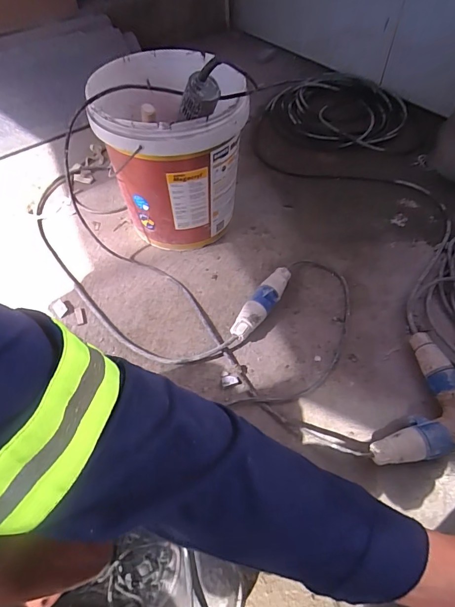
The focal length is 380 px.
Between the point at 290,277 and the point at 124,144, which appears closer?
the point at 124,144

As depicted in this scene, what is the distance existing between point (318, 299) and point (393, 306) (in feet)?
0.511

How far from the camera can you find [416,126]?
1168mm

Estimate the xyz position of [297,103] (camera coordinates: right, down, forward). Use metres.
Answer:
(0.242, -0.691, 1.298)

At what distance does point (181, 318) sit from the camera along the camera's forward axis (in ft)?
2.549

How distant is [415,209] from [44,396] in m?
1.025

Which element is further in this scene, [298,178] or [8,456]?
[298,178]

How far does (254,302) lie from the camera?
0.732 meters

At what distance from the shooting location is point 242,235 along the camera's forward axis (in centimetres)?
91.6

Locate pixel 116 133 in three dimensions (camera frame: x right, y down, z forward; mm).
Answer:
(-191, -292, 645)

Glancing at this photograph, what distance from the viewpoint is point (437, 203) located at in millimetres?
984

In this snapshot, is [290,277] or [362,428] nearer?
[362,428]

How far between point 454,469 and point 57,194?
108.4cm

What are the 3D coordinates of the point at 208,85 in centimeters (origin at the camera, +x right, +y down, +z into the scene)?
(-3.0, -34.8, 59.9)

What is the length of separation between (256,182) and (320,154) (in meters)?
0.227

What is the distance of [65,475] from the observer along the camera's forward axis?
192mm

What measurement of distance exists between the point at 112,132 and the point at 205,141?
0.159 metres

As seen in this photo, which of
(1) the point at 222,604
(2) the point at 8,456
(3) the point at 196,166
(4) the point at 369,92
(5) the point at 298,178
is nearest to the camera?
(2) the point at 8,456

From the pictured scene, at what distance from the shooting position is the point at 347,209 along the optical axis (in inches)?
38.24

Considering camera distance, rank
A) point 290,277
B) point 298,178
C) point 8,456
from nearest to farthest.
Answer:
point 8,456 < point 290,277 < point 298,178

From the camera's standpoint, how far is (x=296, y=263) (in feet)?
2.786

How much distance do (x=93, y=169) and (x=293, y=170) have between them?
1.848 feet

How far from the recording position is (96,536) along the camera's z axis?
213 mm
